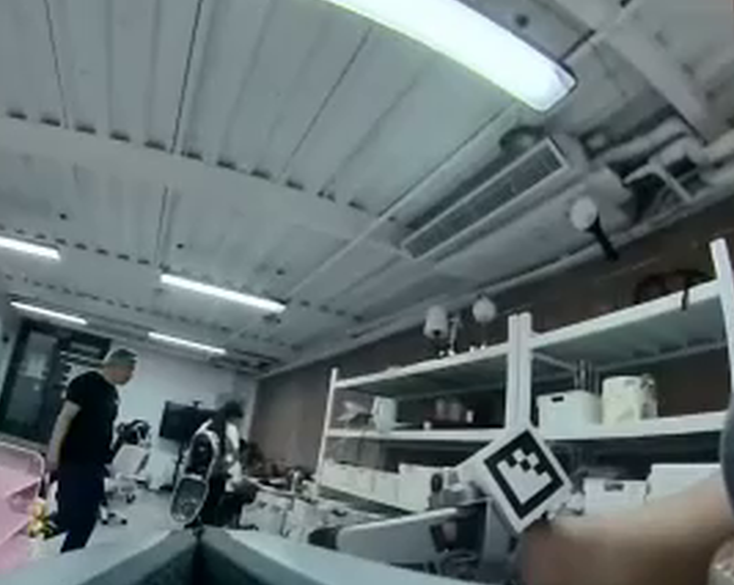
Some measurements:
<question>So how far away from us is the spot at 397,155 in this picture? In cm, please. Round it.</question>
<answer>I'd say 250 cm.</answer>
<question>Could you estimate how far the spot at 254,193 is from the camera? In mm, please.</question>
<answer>Depth: 2667 mm.</answer>
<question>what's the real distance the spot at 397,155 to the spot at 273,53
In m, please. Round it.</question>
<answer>About 0.94 m apart.</answer>
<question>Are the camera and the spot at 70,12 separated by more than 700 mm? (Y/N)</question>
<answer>Y</answer>
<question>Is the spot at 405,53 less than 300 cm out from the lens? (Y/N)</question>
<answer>Y</answer>
